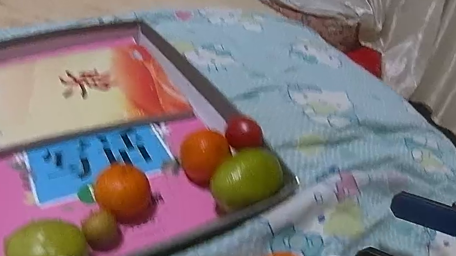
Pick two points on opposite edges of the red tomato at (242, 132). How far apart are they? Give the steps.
Physical size: about 2.9 cm
Endpoints: (225, 135), (261, 129)
Apparent size = sqrt((261 - 225)^2 + (135 - 129)^2) = 36 px
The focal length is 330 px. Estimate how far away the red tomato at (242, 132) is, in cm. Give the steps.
Distance from the camera = focal length * physical size / apparent size = 330 * 2.9 / 36 = 26.6 cm
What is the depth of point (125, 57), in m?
0.355
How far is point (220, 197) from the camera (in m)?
0.219
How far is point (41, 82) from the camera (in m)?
0.298
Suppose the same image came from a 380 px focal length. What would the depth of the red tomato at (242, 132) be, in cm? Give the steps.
Distance from the camera = focal length * physical size / apparent size = 380 * 2.9 / 36 = 30.6 cm
